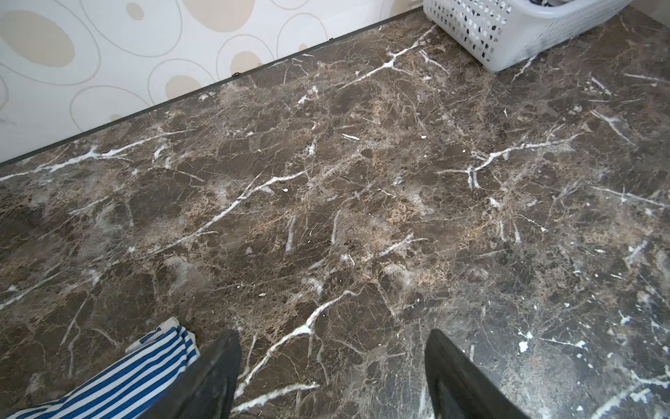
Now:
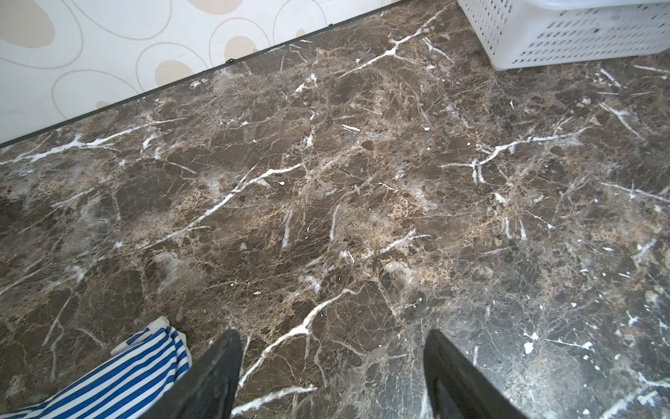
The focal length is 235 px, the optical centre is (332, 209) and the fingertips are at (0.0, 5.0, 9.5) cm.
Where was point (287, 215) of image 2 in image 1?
[290, 220]
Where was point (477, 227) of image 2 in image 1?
[472, 231]
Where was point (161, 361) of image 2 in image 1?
[172, 358]
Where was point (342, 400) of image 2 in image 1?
[344, 397]
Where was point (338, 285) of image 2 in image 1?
[340, 286]
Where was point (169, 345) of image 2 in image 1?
[179, 344]
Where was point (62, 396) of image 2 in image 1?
[79, 392]
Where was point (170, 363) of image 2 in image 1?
[181, 360]
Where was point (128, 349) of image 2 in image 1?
[141, 348]
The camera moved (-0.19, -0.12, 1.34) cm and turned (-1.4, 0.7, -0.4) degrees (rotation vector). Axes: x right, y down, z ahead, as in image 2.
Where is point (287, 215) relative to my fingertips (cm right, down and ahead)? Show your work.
In image 1: (290, 220)
Lens distortion: small
Corrected for the turn = (290, 220) rotated by (1.4, -0.7, 0.4) degrees = (287, 214)
Parallax in y = 214 − 215 = -1 px, too small to triangulate
Depth ≈ 27.2 cm
Right of the camera = (x − centre x) × depth / focal length = (287 − 332) × 27.2 / 235 = -5.2 cm
Down from the camera = (y − centre y) × depth / focal length = (215 − 209) × 27.2 / 235 = 0.7 cm
From the fingertips = (right, down, depth) − fingertips = (-5.2, 0.7, 27.2) − (0.0, 5.0, 9.5) = (-5.2, -4.3, 17.7) cm
Between the fingers? no
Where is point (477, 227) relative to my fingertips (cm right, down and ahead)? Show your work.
In image 1: (472, 231)
Lens distortion: small
Corrected for the turn = (472, 231) rotated by (1.4, -0.7, 0.4) degrees = (468, 226)
Parallax in x = 468 − 477 = -9 px, too small to triangulate
Depth ≈ 26.6 cm
Right of the camera = (x − centre x) × depth / focal length = (477 − 332) × 26.6 / 235 = 16.4 cm
Down from the camera = (y − centre y) × depth / focal length = (227 − 209) × 26.6 / 235 = 2.0 cm
From the fingertips = (right, down, depth) − fingertips = (16.4, 2.0, 26.6) − (0.0, 5.0, 9.5) = (16.4, -3.0, 17.1) cm
Between the fingers? no
